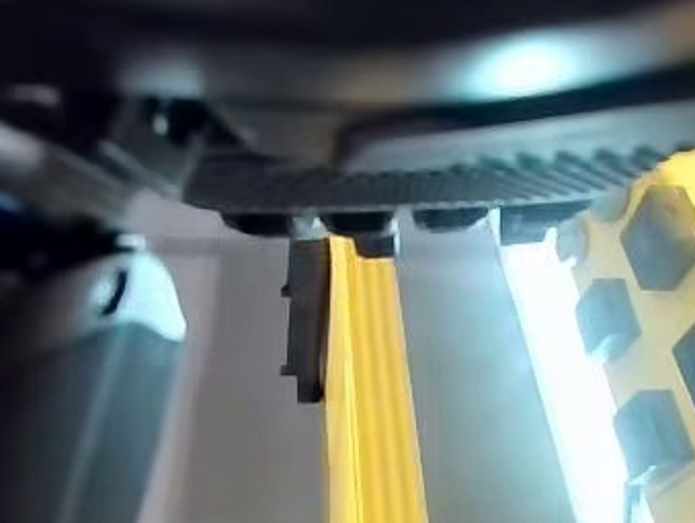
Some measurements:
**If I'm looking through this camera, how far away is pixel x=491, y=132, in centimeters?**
6.5 cm.

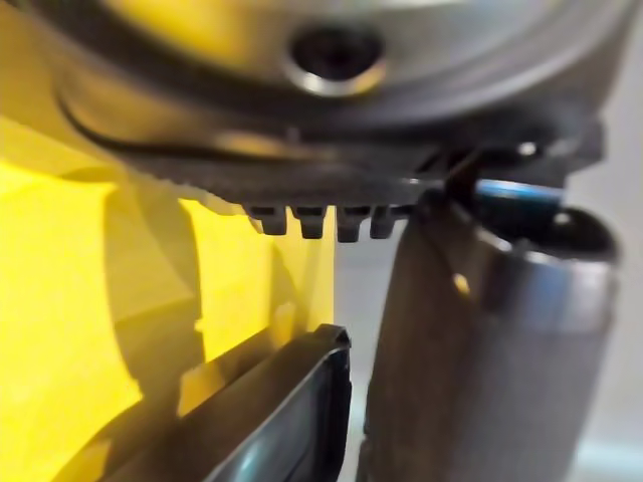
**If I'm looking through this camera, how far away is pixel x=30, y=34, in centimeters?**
6.9 cm.

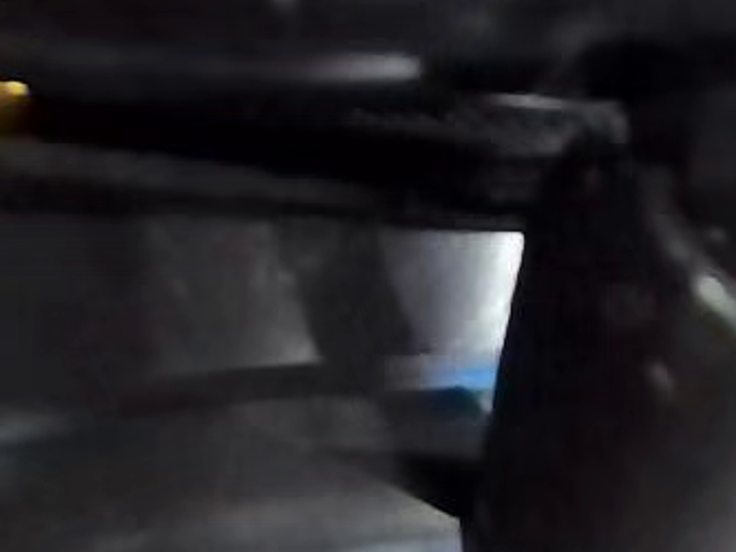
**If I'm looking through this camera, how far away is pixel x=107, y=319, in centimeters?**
7.0 cm.

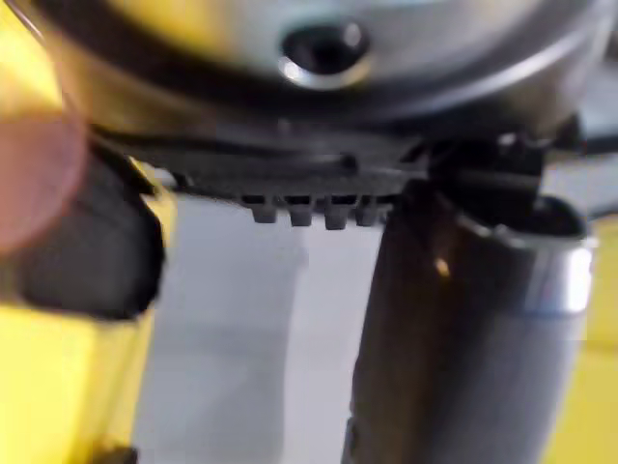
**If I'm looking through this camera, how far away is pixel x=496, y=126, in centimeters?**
4.6 cm.

